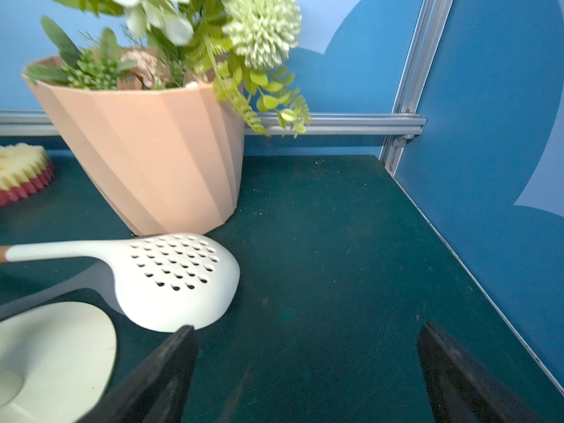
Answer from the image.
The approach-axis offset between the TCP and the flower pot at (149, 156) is 15.9 cm.
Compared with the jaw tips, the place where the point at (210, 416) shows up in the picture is lower.
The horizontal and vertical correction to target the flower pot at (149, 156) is 14.9 cm left and 2.2 cm up.
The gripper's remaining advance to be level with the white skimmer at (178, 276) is 10.4 cm.
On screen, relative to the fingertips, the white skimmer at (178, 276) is higher.
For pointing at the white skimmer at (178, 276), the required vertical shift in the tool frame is down.
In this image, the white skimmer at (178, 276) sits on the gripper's left.
